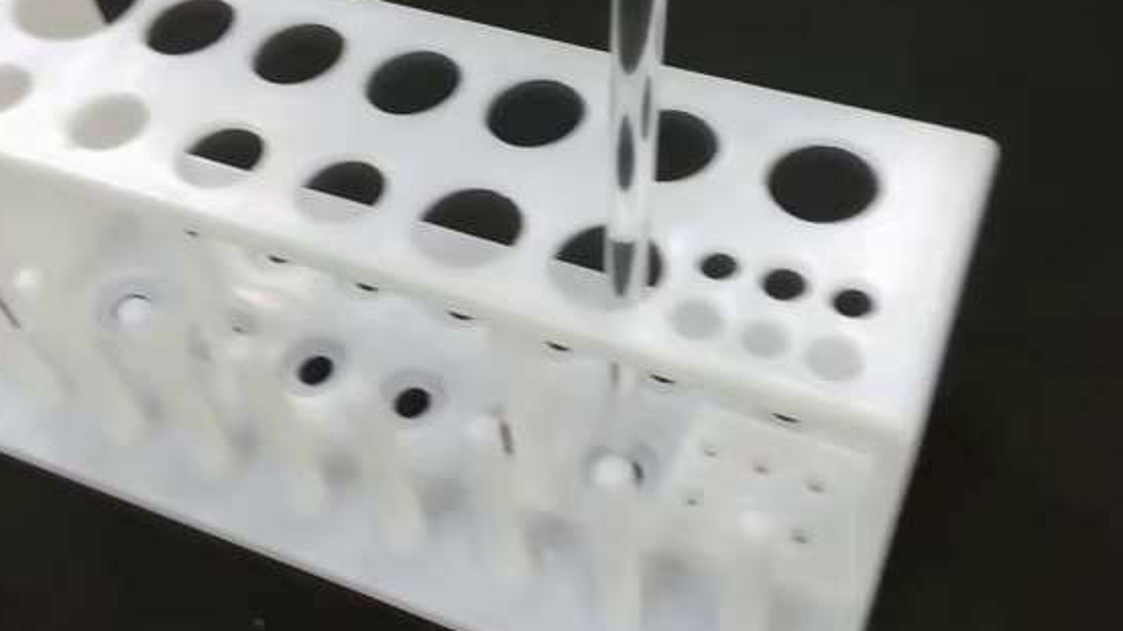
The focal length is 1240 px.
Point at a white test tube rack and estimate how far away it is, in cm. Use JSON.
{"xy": [369, 263], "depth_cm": 23.5}
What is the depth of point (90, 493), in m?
0.314
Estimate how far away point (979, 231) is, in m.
0.337
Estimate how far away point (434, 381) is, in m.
0.320
